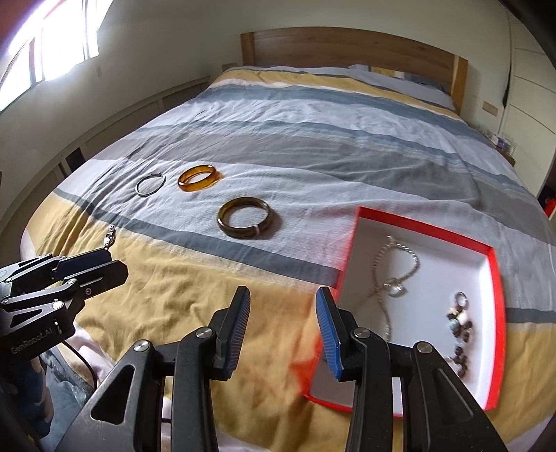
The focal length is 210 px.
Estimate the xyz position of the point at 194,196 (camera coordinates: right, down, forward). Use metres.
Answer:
(-0.146, -0.067, 0.328)

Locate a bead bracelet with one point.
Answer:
(460, 323)

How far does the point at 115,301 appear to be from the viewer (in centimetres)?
19.5

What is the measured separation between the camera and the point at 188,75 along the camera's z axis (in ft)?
4.592

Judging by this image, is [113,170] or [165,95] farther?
[165,95]

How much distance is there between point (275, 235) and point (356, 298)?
0.401 ft

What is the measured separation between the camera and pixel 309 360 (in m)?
0.165

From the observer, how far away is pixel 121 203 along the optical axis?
33.5 centimetres

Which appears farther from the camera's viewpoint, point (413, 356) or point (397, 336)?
point (397, 336)

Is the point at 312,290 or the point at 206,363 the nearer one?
the point at 206,363

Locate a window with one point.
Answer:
(42,42)

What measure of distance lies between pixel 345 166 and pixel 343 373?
1.193 feet

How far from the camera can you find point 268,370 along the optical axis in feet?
0.526

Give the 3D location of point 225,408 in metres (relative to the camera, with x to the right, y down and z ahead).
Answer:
(-0.048, 0.142, 0.132)

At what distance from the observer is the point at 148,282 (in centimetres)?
21.9

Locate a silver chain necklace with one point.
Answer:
(396, 275)

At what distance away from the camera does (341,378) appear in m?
0.063

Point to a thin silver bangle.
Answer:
(150, 184)

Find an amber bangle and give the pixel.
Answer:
(200, 177)

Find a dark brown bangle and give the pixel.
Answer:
(244, 216)

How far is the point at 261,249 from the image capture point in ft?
0.815

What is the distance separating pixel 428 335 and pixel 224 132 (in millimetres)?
604

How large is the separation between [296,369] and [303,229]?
165 mm
